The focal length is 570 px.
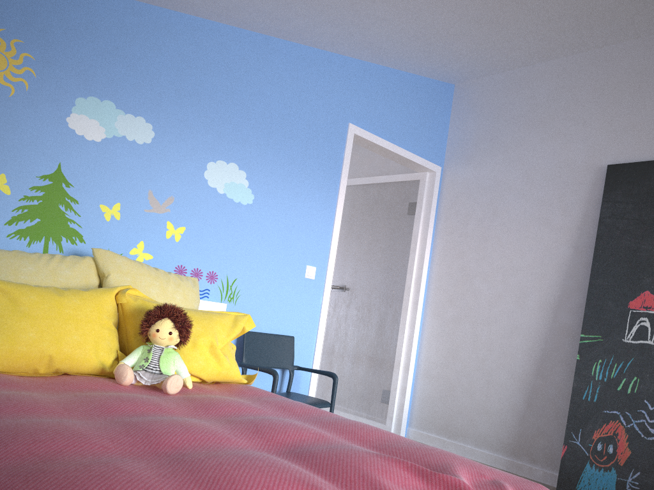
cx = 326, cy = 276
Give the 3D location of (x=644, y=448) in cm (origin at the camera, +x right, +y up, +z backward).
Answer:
(167, -91, -297)

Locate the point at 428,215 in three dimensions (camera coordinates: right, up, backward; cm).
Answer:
(79, 48, -442)

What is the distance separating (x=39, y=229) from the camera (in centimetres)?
255

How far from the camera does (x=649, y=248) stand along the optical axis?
3211mm

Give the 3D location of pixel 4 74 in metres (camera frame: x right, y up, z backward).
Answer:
(-1.39, 0.87, -2.43)

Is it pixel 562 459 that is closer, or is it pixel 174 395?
pixel 174 395

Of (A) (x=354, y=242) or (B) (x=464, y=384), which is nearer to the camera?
(B) (x=464, y=384)

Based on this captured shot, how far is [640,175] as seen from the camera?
3351mm

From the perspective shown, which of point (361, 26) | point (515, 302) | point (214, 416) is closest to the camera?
point (214, 416)

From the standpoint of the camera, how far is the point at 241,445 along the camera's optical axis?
142cm

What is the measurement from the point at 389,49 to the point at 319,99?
0.56 metres

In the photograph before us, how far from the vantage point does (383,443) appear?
5.62ft

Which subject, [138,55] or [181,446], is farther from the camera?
[138,55]

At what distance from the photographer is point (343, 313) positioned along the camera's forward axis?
15.9 feet

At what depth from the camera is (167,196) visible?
295 cm

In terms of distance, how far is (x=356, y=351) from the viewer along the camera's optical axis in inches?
185

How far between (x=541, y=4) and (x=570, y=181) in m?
1.19

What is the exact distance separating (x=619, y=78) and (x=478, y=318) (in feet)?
5.89

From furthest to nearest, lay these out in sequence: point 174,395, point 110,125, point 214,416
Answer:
point 110,125
point 174,395
point 214,416

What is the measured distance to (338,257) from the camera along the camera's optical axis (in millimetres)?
5000

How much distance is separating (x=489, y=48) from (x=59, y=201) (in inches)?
109

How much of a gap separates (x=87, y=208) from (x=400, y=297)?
2.52 m

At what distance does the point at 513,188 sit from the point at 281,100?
1764mm
